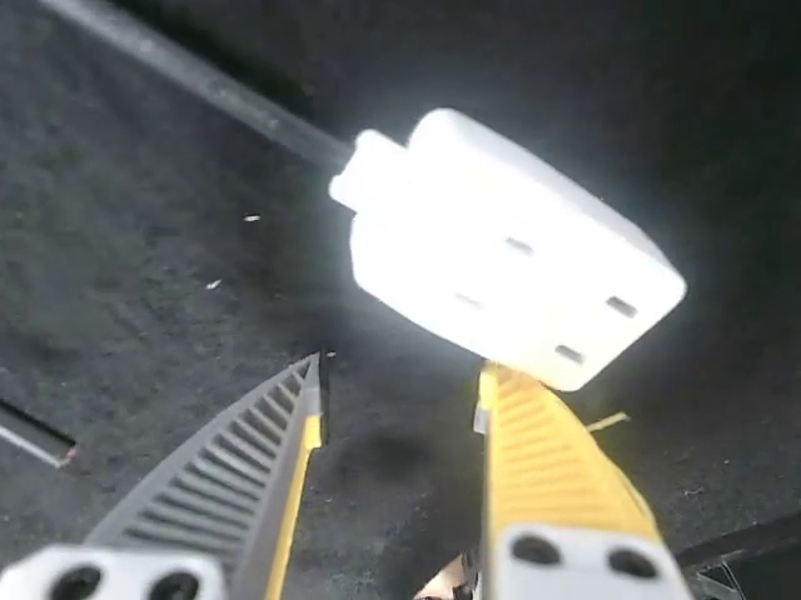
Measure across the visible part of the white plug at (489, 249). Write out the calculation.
Real size ≈ 6.0 cm
Edge pixels: (352, 158), (630, 343)
Size in the image = √((630 − 352)² + (343 − 158)²) = 334 px
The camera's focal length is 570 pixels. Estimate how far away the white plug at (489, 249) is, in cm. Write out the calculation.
Distance from the camera = focal length × real size ÷ size in the image = 570 × 6.0 ÷ 334 = 10.2 cm
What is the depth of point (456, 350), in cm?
12.7
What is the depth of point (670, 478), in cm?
15.9
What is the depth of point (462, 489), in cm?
15.7
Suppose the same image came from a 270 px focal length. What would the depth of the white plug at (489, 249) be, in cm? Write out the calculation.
Distance from the camera = focal length × real size ÷ size in the image = 270 × 6.0 ÷ 334 = 4.9 cm
